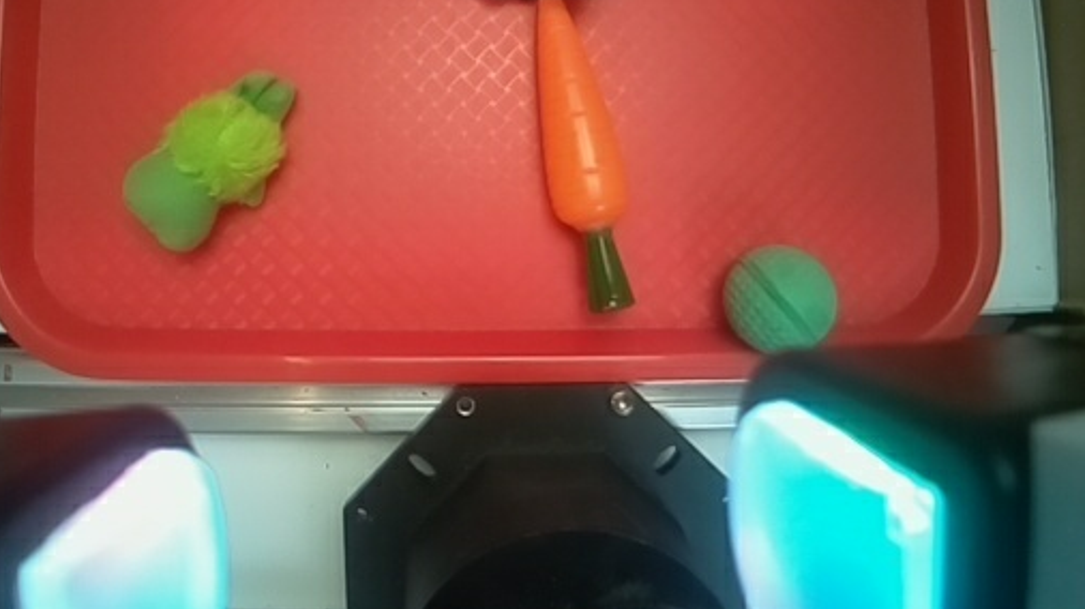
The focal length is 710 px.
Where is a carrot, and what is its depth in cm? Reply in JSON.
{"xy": [582, 131], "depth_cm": 26.1}
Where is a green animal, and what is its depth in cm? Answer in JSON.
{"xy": [213, 161], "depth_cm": 24.8}
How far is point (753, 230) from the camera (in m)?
0.285
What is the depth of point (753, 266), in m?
0.255
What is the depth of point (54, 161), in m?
0.277
